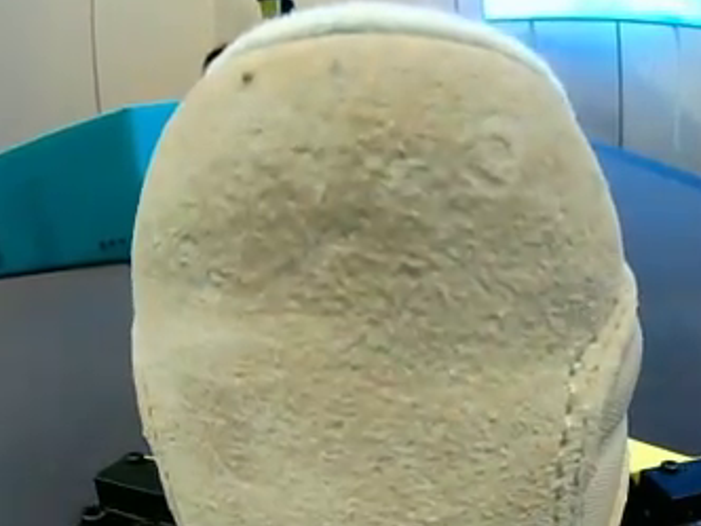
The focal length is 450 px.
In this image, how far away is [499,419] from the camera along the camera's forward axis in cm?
4.4

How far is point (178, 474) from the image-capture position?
5.3cm

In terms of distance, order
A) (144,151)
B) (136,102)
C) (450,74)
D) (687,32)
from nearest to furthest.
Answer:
(450,74), (144,151), (687,32), (136,102)

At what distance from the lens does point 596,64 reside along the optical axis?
5.731ft

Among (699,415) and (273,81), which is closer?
(273,81)

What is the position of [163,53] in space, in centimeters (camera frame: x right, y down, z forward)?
(-114.9, -120.9, 227.5)

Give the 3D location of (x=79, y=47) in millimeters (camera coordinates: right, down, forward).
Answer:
(-1540, -1145, 1908)

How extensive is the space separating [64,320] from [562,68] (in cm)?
218.0

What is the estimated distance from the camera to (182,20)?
2297 millimetres

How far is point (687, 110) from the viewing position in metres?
1.643

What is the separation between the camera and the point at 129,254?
399mm

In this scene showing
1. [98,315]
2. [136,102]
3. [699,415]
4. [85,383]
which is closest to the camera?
[699,415]

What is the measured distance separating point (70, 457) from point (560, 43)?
7.352ft

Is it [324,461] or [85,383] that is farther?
[85,383]

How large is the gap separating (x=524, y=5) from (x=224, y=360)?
6.647 ft

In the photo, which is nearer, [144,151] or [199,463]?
[199,463]

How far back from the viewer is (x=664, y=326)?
0.589 feet

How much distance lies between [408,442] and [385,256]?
0.020 metres

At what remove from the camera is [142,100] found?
2.267 metres

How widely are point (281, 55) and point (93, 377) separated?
0.753ft

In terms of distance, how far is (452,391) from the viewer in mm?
45

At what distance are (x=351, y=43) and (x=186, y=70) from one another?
9.234 feet

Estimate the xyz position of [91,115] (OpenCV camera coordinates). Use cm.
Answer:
(-147.0, -79.9, 208.9)
